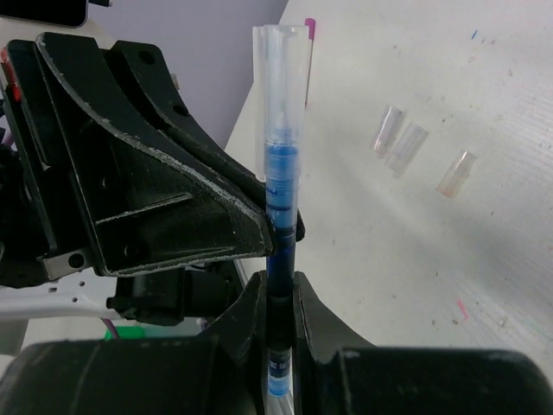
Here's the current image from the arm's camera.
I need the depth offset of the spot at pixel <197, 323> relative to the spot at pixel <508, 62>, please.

Around 332 millimetres

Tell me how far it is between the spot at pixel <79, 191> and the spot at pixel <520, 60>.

Around 262 millimetres

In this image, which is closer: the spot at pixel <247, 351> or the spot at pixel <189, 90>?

The spot at pixel <247, 351>

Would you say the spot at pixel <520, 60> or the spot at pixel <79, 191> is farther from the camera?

The spot at pixel <520, 60>

